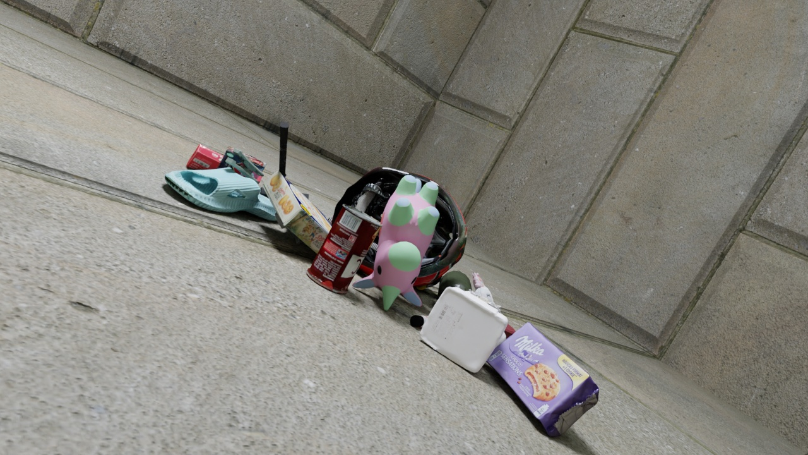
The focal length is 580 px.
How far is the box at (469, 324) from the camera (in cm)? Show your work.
Edge pixels: (437, 299), (501, 342)
True size ≈ 12.1 cm
Size in pixels = √((501 - 437)² + (342 - 299)²) = 77 px
Distance = focal length × true size / size in pixels = 580 × 12.1 / 77 = 91.1 cm
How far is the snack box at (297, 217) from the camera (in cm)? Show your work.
Edge pixels: (263, 183), (325, 239)
True size ≈ 14.5 cm
Size in pixels = √((325 - 263)² + (239 - 183)²) = 84 px
Distance = focal length × true size / size in pixels = 580 × 14.5 / 84 = 100.1 cm
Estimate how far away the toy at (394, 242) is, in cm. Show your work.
Edge pixels: (435, 182), (383, 308)
True size ≈ 22.9 cm
Size in pixels = √((435 - 383)² + (308 - 182)²) = 136 px
Distance = focal length × true size / size in pixels = 580 × 22.9 / 136 = 97.7 cm
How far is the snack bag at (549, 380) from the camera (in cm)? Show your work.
Edge pixels: (510, 336), (579, 418)
True size ≈ 15.8 cm
Size in pixels = √((579 - 510)² + (418 - 336)²) = 107 px
Distance = focal length × true size / size in pixels = 580 × 15.8 / 107 = 85.6 cm
